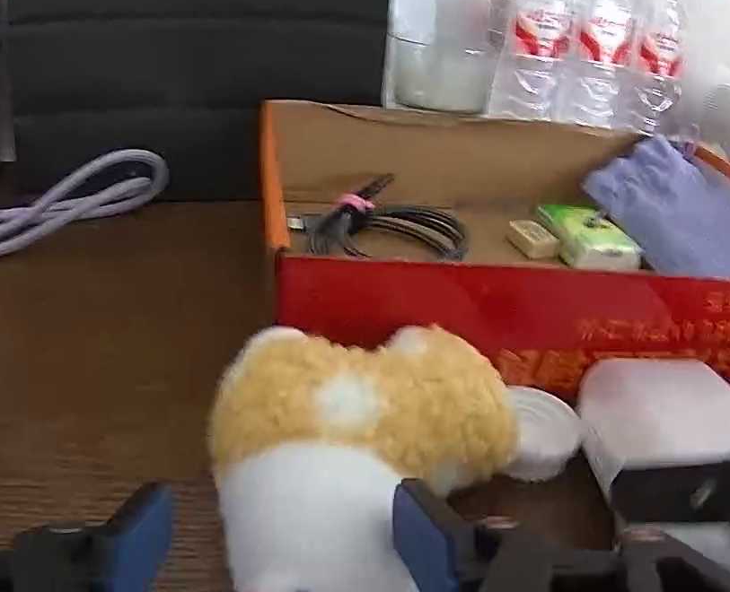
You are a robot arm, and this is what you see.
### What is the distance between the camera and the red cardboard box at pixel column 557, row 306? Give it in centimeters. Digits only. If it isn't there, say N/A.
24.7

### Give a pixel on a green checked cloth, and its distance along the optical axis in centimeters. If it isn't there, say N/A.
N/A

### Estimate the distance that separates the point at column 583, row 370 and the point at column 633, row 124. Give it in centimeters. Digits only.
38.0

